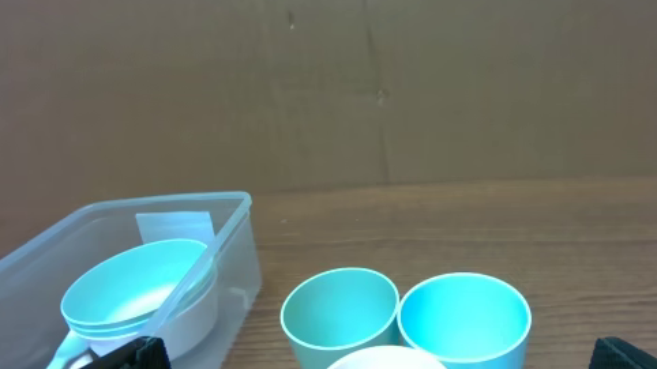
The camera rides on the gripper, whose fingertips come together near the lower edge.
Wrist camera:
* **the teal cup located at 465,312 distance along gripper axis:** 16.4 cm
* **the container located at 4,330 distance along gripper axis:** 20.3 cm
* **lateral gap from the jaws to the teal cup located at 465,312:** right by 6.1 cm
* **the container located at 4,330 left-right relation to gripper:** left
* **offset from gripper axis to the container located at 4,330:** left by 29.7 cm, down by 17.0 cm
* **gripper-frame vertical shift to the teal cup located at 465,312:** down by 11.7 cm
